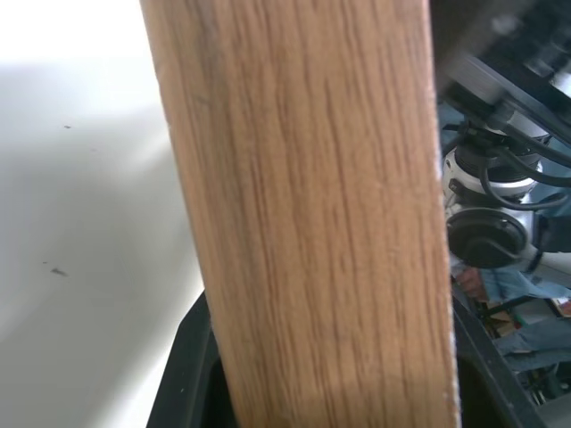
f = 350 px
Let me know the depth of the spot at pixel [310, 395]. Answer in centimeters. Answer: ~5.7 cm
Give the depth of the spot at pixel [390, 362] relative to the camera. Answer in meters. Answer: ~0.056 m
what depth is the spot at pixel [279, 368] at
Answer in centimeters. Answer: ~5.6 cm
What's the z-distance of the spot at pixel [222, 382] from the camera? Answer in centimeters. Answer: ~6.5 cm
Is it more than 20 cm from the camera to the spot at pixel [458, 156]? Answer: yes
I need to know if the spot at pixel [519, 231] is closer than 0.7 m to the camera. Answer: yes
